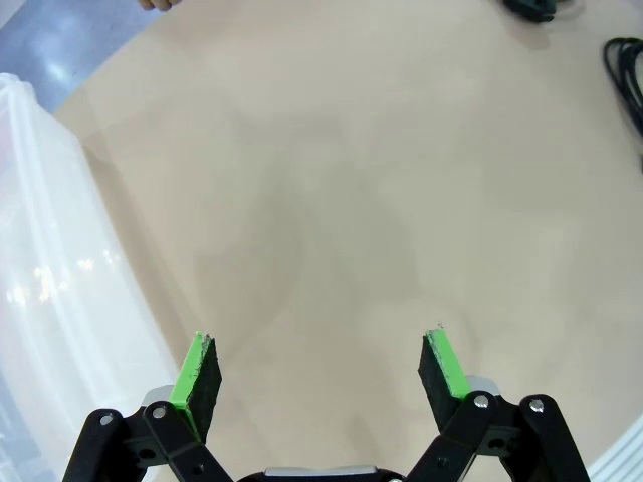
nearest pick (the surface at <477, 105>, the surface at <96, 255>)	the surface at <96, 255>
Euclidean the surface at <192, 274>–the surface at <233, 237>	4.4 cm
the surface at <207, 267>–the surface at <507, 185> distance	23.6 cm
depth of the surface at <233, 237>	26.9 cm
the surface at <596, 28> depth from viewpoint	24.5 cm
